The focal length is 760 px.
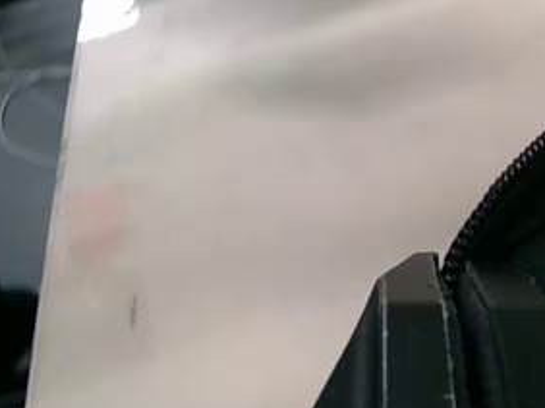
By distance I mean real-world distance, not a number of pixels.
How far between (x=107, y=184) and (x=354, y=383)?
19.5cm

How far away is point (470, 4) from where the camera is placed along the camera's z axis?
0.853ft

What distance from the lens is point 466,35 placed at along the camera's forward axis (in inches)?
9.86

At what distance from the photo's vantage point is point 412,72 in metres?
0.246

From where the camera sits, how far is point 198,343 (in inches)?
7.93

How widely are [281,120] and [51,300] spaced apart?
0.088 metres

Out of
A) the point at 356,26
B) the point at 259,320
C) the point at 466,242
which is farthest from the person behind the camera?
the point at 356,26

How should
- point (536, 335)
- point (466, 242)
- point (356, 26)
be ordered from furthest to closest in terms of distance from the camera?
point (356, 26) → point (466, 242) → point (536, 335)

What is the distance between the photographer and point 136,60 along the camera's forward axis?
0.955ft

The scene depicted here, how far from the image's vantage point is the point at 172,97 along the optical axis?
27.1cm

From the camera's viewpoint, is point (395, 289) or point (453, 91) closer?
point (395, 289)

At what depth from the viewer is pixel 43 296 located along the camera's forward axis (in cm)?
22.8

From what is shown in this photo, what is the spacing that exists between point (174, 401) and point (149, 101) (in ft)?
0.390

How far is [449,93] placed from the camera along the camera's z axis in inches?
9.26

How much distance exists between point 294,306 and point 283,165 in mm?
52

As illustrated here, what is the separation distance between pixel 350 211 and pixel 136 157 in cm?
8.0

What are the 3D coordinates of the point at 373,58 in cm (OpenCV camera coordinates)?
(3.4, -4.9, 25.5)

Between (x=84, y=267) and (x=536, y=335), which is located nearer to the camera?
(x=536, y=335)

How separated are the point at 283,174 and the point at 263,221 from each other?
18mm

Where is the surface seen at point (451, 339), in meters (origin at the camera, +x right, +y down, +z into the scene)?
(0.017, 0.013, 0.070)

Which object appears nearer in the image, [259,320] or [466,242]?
[466,242]

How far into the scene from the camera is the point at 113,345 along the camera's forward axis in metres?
0.209

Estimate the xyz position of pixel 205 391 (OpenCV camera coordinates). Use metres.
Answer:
(-0.016, 0.046, 0.191)
